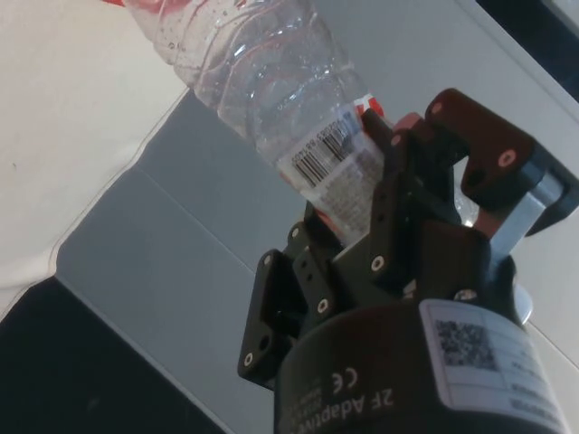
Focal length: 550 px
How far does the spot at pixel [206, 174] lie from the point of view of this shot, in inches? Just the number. 53.6
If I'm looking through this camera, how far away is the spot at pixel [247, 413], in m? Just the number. 1.507
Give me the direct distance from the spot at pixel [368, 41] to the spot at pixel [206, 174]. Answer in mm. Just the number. 492
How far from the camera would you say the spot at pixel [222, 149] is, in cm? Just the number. 133.8
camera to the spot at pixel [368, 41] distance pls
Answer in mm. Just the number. 1212
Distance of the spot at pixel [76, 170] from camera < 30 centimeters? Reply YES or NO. NO
